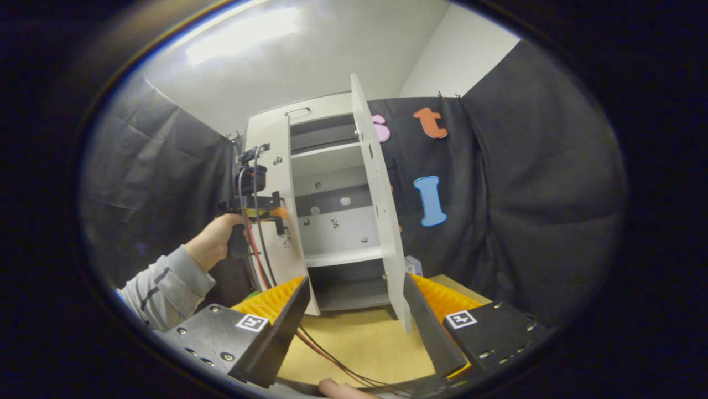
Operator: Give me the range from the camera to the point at [327, 250]. Answer in cm. Format: JSON
Robot: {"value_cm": 82.2}
Operator: Given 20 cm, is the point at [368, 333] nearer the camera than that? Format: JSON
Robot: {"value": false}
Operator: From the camera's point of view, is the point at [277, 133] more than 32 cm away? Format: JSON
Robot: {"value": true}
Operator: The point at [244, 102] — depth? Answer in cm. Format: JSON
Robot: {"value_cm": 140.2}
Operator: Looking at this photo, what's the depth of the point at [296, 267]? Answer in cm. Format: JSON
Robot: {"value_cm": 46.5}
Operator: Distance, the point at [332, 143] to the point at [368, 333]? Answer in cm. Format: JSON
Robot: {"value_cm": 92.4}
Operator: In terms of distance from the camera, does the point at [332, 143] exceed the point at [282, 88]? Format: JSON
Robot: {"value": false}
